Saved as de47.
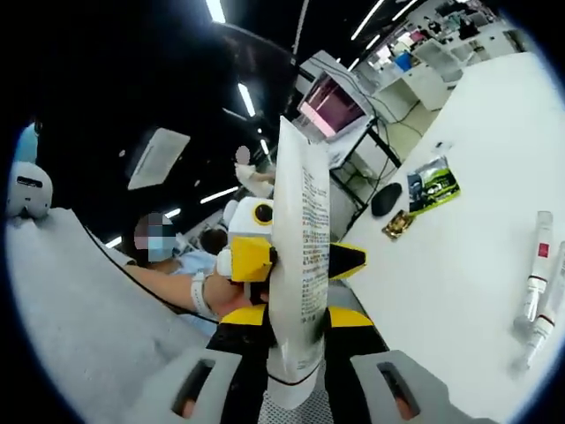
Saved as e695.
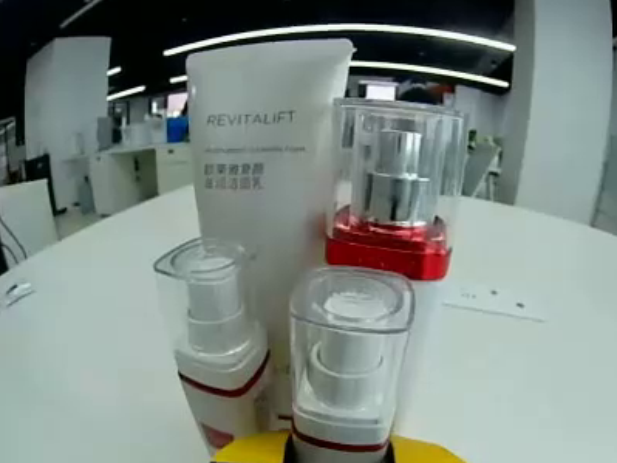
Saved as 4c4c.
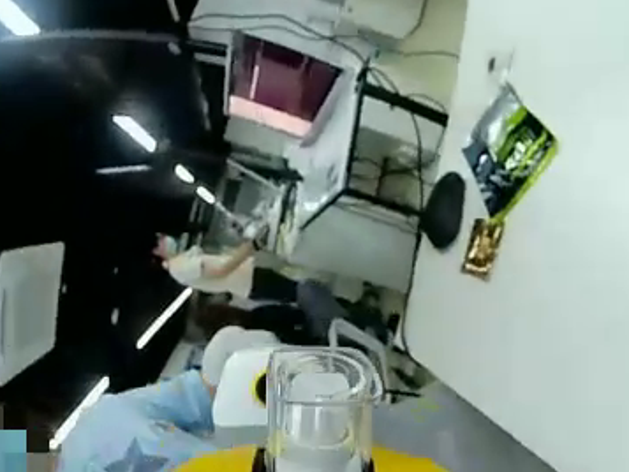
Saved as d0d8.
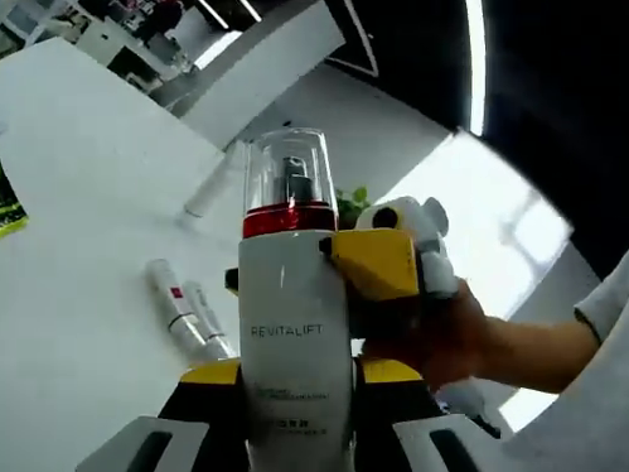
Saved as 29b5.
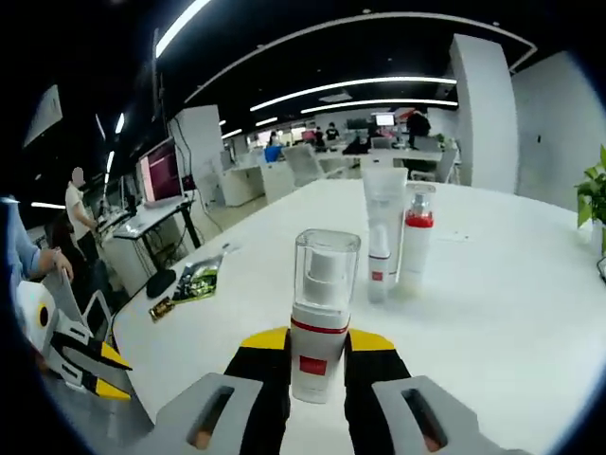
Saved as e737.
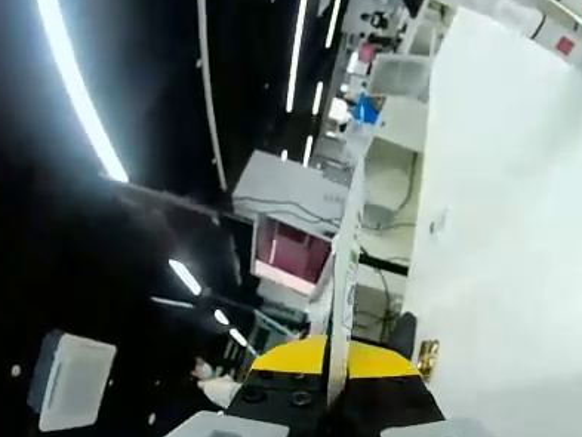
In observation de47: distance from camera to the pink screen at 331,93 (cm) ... 54.7
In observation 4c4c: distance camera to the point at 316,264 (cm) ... 179.7
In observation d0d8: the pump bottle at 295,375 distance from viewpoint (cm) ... 7.9
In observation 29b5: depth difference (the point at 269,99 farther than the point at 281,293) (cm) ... 384.9
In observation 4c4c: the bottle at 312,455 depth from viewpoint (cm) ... 8.2
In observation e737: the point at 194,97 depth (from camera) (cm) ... 315.8
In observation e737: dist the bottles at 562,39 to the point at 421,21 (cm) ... 236.9
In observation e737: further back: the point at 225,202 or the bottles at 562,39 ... point at 225,202
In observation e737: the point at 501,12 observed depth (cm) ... 17.4
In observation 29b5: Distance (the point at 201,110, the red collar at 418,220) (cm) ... 502.9
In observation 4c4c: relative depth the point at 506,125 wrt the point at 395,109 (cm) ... -155.7
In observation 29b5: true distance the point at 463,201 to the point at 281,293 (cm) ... 71.1
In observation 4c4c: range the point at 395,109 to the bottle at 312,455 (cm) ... 203.2
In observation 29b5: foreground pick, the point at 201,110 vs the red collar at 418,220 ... red collar at 418,220
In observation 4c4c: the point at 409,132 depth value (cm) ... 194.0
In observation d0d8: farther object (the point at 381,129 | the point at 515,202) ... point at 381,129
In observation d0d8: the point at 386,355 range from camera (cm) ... 17.4
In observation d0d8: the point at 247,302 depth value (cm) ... 9.0
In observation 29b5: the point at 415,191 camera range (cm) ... 22.1
